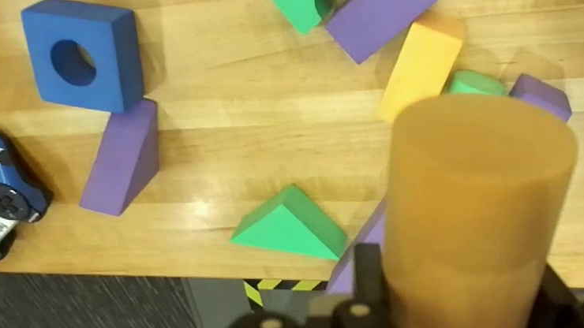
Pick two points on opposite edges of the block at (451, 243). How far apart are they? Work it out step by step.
True size: about 3.7 cm
Endpoints: (385, 224), (543, 270)
Size in the image = sqrt((543 - 385)^2 + (270 - 224)^2) = 165 px
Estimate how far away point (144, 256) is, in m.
0.62
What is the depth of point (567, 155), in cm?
11.8
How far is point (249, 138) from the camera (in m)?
0.51
